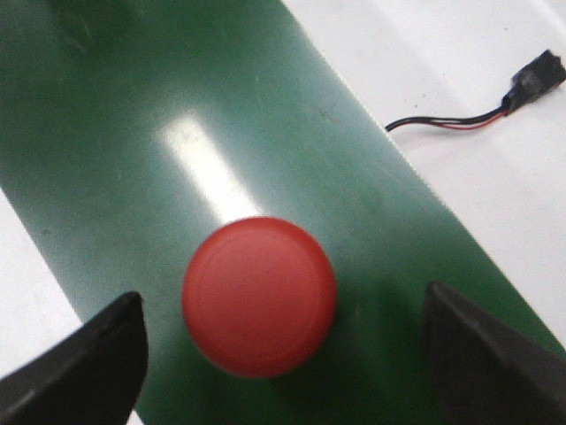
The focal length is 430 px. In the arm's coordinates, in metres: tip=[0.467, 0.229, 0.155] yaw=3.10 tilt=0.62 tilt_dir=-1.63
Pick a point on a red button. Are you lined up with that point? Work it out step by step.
Red button: pixel (260, 283)
Where the gripper would land, going straight down: (291, 322)
Offset right in the picture ~ -0.007 m
Offset up in the picture ~ 0.011 m
Picture right, in the arm's axes = (cos(yaw), sin(yaw)) = (cos(3.10), sin(3.10)) = (-0.999, 0.042)
Picture up, in the arm's axes = (-sin(yaw), cos(yaw)) = (-0.042, -0.999)
Move = offset right * picture right + offset up * picture up = -0.007 * (-0.999, 0.042) + 0.011 * (-0.042, -0.999) = (0.007, -0.011) m
New position = tip + move = (0.467, 0.229) + (0.007, -0.011) = (0.474, 0.218) m
Distance to move = sqrt(0.007**2 + (-0.011)**2) = 0.013 m
Lined up (within 0.02 m)? 0.013 < 0.02, so yes
